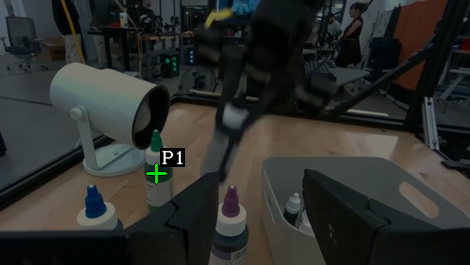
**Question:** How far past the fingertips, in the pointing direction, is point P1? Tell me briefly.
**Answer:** Looks like 15.4 cm.

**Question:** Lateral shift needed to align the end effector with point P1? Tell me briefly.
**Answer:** That's 10.7 cm to the left.

